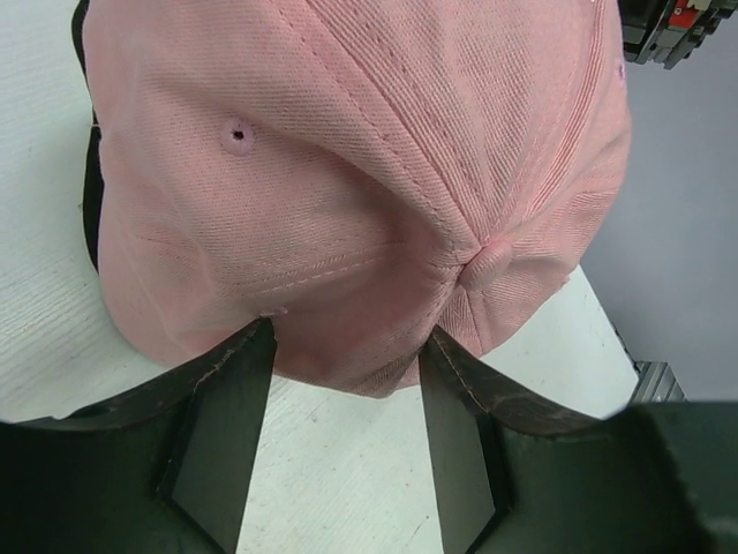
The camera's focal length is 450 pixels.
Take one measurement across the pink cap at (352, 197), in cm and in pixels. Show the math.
Physical size ≈ 16.5 cm
Edges: (104, 197), (614, 197)
Size in the image = 614 - 104 = 510 px
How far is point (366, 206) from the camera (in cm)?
11.0
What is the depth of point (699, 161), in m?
0.432
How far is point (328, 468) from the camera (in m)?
0.320
